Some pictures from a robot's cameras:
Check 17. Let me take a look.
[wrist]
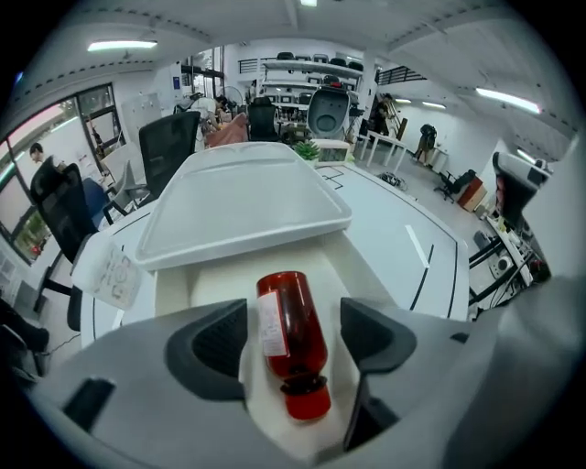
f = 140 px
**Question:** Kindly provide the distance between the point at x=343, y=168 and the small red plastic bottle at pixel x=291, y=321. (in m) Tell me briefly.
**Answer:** roughly 0.47 metres

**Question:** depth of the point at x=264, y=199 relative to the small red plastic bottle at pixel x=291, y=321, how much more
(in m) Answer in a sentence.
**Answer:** The point at x=264, y=199 is farther by 0.04 metres.

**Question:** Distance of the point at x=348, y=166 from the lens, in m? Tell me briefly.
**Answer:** Close to 0.43 metres.

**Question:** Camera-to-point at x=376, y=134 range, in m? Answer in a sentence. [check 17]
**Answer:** That's 2.34 metres.

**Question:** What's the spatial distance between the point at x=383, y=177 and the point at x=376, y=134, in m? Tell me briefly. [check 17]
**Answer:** About 1.09 metres apart.

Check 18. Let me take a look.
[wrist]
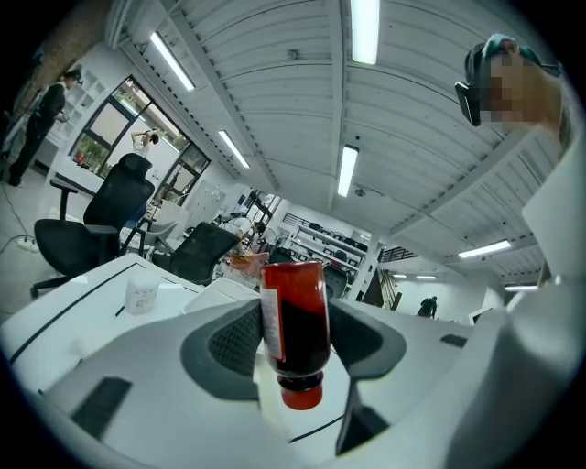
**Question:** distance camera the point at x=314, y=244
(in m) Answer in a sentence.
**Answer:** Its depth is about 3.57 metres.

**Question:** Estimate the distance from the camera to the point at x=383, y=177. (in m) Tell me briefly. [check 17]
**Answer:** 2.26 metres, roughly.

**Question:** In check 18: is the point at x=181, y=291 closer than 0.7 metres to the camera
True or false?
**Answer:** true

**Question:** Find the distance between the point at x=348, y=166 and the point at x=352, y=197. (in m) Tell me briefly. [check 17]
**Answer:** Close to 0.21 metres.

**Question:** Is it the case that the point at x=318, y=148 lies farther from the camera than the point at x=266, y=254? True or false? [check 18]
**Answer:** false

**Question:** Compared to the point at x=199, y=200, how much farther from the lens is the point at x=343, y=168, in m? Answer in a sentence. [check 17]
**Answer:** Depth difference is 0.29 metres.

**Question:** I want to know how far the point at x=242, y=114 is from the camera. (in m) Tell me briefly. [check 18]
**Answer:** Maybe 2.05 metres.

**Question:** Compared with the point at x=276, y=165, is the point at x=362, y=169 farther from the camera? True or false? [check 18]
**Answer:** false

